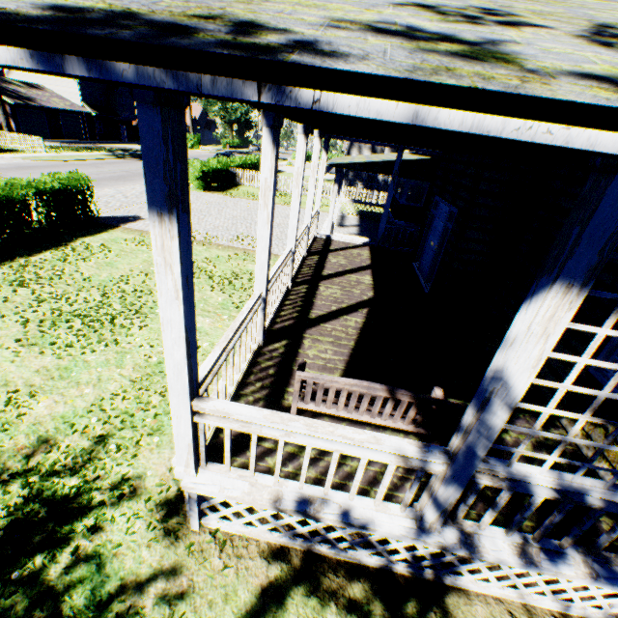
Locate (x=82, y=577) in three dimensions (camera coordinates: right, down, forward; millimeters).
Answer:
(-2357, 2800, 3217)

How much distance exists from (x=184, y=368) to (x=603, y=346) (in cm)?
531

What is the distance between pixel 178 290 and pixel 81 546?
3444 millimetres

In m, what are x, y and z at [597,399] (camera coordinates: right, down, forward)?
(2.04, 0.64, 2.19)

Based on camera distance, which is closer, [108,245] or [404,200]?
[108,245]

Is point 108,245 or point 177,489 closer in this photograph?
point 177,489

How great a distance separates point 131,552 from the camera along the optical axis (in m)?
3.46

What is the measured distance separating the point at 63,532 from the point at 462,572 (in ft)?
14.8

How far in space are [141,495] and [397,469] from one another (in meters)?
3.26

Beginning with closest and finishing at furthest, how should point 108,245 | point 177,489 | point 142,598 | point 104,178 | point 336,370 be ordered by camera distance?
point 142,598 < point 177,489 < point 336,370 < point 108,245 < point 104,178

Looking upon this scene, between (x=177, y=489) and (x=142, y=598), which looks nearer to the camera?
(x=142, y=598)

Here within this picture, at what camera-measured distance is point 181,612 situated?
303cm

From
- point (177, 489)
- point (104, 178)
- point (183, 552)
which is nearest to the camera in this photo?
point (183, 552)

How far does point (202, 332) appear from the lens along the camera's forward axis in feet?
23.8

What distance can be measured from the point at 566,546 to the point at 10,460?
6609 mm

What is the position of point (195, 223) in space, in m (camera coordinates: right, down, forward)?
(-5.48, -4.13, 14.94)

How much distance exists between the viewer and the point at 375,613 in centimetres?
328

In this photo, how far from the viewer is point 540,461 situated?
13.3ft

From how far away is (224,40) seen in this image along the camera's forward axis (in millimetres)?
1142

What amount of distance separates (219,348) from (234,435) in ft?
3.76

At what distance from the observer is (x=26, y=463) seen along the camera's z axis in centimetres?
409

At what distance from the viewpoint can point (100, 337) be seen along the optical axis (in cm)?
661

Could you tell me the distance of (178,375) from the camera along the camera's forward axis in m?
2.58
